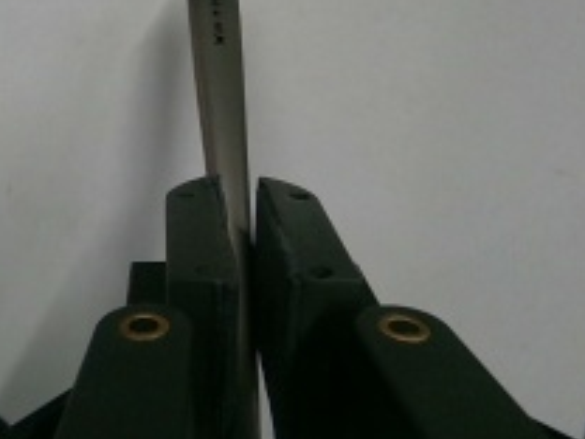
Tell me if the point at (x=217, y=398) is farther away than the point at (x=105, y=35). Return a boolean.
False
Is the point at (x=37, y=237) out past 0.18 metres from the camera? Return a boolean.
False
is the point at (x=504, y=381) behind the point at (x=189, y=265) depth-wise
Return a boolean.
True
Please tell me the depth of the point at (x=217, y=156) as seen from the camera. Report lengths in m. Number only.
0.106
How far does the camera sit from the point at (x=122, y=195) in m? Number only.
0.147
